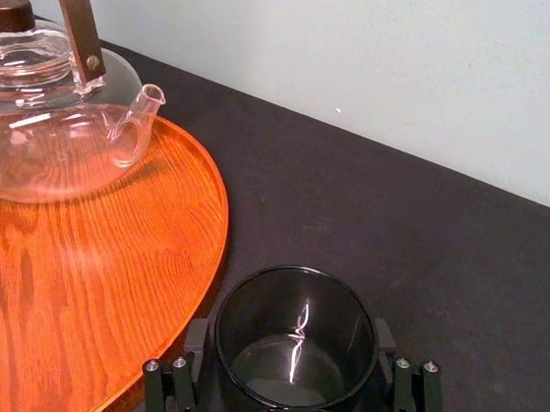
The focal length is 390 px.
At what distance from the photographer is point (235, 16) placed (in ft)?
1.339

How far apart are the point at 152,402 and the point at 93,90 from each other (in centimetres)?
20.6

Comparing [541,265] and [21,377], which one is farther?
[541,265]

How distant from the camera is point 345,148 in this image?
369 mm

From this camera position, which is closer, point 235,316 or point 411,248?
point 235,316

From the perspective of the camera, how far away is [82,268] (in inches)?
9.56

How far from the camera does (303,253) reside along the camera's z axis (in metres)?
0.265

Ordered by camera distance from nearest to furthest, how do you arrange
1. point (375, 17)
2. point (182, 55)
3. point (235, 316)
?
point (235, 316), point (375, 17), point (182, 55)

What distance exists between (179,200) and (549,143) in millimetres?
293

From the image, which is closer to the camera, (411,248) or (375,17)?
(411,248)

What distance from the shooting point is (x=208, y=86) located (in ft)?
1.511

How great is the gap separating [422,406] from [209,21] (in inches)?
16.69

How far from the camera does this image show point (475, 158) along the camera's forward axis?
0.344 meters

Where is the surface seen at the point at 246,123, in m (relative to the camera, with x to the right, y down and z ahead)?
(-0.029, -0.084, 0.396)

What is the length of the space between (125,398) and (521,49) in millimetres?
339

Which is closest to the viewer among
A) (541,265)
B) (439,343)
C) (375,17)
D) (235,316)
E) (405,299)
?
(235,316)

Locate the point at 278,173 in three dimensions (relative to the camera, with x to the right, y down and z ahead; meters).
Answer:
(0.003, -0.028, 0.333)

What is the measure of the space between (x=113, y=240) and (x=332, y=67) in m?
0.256

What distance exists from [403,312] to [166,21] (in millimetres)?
426

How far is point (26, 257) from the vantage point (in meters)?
0.248

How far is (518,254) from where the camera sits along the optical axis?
0.275m

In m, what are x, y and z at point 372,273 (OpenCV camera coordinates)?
(0.064, 0.045, 0.254)

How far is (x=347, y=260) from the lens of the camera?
0.860 feet
